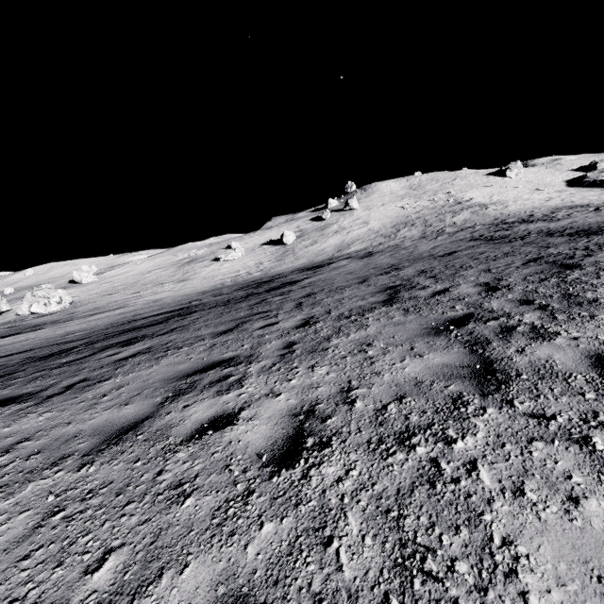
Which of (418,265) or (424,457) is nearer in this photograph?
(424,457)

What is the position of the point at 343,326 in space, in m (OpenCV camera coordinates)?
(0.83, 0.48, 5.98)

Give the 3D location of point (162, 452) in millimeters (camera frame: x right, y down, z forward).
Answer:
(-1378, 1490, 2990)

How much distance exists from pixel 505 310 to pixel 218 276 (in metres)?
36.6

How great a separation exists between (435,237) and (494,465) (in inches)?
1089

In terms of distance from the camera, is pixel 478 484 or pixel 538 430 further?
pixel 538 430

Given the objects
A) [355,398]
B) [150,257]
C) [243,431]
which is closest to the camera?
[243,431]

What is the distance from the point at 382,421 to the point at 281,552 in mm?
1399

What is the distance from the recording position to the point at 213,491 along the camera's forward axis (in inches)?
93.8

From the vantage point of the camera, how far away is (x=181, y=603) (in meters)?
1.65

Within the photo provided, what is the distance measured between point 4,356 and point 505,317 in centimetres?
1651

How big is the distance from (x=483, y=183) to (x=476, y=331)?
68.8m

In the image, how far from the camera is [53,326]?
22.5 m

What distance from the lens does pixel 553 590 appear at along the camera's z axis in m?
1.40

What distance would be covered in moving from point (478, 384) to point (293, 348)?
289 centimetres

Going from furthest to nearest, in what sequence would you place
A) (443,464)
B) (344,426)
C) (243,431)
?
(243,431) > (344,426) > (443,464)

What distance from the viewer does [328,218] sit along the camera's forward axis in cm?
5553

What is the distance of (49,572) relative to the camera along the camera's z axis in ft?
6.44

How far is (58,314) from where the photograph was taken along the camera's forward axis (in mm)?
29078

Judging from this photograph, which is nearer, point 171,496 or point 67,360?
point 171,496

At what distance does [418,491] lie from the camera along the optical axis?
204 centimetres

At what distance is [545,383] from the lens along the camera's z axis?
9.47 feet

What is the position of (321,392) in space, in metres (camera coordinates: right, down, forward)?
(0.23, 1.07, 3.57)
